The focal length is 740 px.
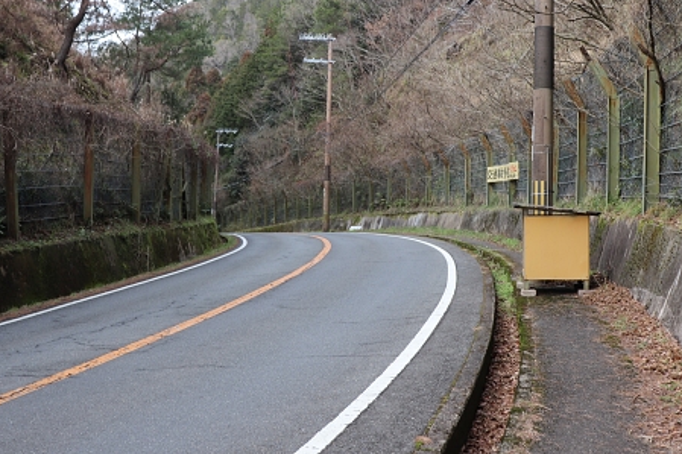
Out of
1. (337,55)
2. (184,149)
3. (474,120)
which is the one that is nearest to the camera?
(184,149)

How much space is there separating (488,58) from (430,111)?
1194 centimetres

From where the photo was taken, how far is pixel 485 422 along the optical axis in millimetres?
5398

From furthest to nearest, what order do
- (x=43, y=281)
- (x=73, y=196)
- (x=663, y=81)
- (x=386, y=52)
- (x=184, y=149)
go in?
(x=386, y=52)
(x=184, y=149)
(x=73, y=196)
(x=43, y=281)
(x=663, y=81)

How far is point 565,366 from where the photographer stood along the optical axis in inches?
259

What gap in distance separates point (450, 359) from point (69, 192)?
9.69m

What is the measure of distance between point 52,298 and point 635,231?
8753 mm

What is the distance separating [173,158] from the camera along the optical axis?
19.6 metres

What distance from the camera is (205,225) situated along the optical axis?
22.3m

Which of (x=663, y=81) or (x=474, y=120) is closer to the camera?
(x=663, y=81)

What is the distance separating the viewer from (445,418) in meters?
4.81

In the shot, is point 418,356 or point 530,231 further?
point 530,231

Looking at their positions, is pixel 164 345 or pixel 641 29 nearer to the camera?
pixel 164 345

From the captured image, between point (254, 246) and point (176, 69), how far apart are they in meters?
30.1

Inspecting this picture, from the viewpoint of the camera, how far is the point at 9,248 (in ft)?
36.6

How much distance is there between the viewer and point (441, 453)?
423 centimetres

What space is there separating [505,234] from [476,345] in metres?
14.2

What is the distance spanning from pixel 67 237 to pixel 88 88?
420 inches

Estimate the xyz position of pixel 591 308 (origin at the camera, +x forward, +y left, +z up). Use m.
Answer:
(9.08, -3.04, -0.99)

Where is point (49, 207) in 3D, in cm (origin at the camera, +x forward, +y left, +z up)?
(1314, 525, 36)

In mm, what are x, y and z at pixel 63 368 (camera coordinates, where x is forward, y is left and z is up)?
(6668, 2527, -1284)

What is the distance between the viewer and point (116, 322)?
9081 mm

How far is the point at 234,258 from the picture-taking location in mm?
18076
